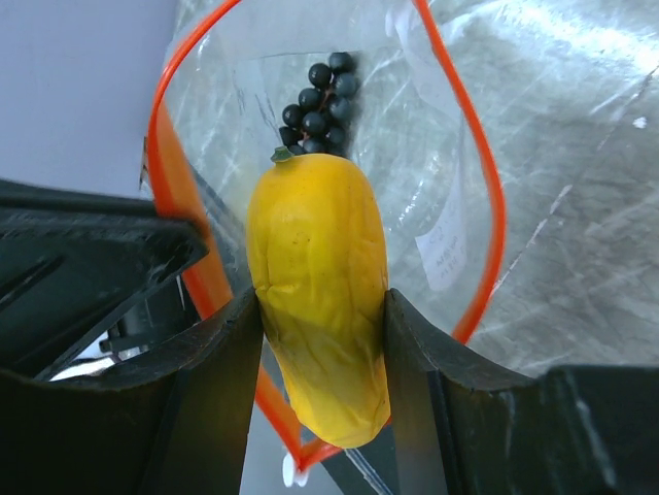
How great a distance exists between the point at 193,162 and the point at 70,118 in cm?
17.2

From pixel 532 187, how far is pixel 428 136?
79mm

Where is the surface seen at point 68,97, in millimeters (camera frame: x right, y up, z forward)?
(-343, 188, 510)

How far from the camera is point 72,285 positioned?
0.11 meters

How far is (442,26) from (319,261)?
0.22m

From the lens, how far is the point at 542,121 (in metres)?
0.23

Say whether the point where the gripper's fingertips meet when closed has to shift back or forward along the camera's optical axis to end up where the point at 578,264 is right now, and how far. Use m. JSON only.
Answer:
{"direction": "forward", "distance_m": 0.077}

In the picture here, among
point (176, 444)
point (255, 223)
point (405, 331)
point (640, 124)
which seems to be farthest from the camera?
point (640, 124)

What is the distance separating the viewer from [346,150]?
33.6 cm

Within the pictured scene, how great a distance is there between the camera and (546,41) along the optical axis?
0.22 meters

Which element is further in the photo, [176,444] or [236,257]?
[236,257]

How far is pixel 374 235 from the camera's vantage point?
12.5cm

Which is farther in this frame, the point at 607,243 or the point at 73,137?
the point at 73,137

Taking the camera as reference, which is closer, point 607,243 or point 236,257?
point 607,243

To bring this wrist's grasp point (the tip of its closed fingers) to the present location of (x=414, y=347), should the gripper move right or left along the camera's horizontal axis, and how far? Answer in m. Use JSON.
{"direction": "right", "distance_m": 0.022}

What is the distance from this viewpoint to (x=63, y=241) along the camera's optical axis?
102mm

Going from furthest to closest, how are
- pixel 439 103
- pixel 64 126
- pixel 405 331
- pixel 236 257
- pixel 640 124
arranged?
pixel 64 126
pixel 236 257
pixel 439 103
pixel 640 124
pixel 405 331

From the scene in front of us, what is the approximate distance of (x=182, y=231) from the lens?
113 millimetres

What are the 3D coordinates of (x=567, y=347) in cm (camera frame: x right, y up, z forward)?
(13.6, -6.0, 23.7)

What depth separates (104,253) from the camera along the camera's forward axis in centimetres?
10.7

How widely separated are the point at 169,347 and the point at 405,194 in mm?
238

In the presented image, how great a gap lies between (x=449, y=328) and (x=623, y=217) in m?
0.13

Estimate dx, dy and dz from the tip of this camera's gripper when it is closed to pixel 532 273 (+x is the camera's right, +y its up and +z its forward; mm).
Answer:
(124, 1, 96)

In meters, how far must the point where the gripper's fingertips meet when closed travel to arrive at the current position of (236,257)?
0.35

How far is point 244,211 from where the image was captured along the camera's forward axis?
18.15 inches

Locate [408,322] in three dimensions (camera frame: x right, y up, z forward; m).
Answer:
(0.018, -0.020, 0.106)

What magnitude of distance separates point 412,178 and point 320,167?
189mm
